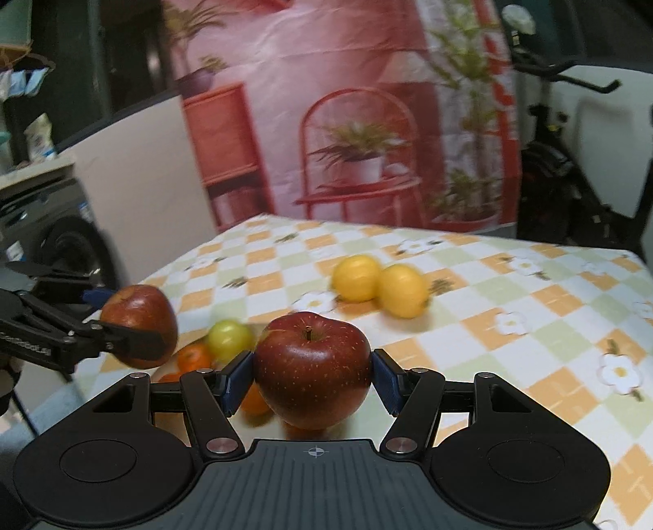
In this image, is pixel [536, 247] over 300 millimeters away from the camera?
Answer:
Yes
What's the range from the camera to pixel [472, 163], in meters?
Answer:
1.002 meters from the camera.
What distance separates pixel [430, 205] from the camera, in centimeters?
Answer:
The depth is 106.9 centimeters.
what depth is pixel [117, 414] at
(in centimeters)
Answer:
It's 6.0 centimeters away.
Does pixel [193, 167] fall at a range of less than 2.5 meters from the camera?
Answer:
Yes
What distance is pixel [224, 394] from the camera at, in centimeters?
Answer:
The camera is 9.8 centimeters from pixel [224, 394].
